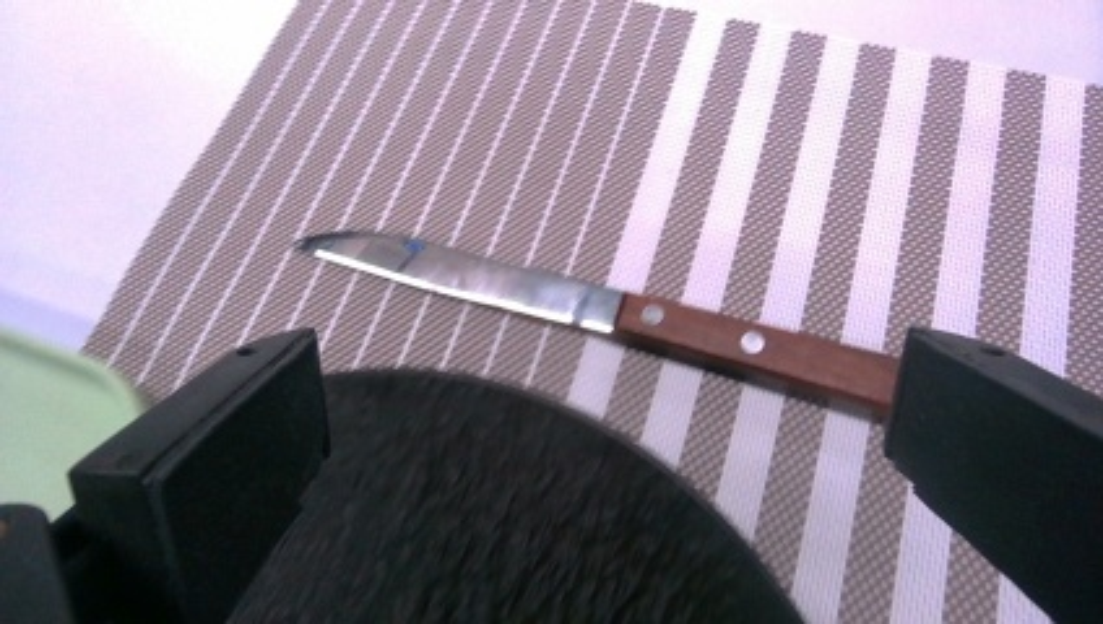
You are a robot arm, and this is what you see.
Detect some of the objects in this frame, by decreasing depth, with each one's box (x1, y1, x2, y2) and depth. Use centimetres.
1. striped placemat: [86, 0, 1103, 621]; 17.2 cm
2. light green plate: [0, 328, 143, 517]; 16.9 cm
3. knife with wooden handle: [299, 231, 897, 416]; 14.6 cm

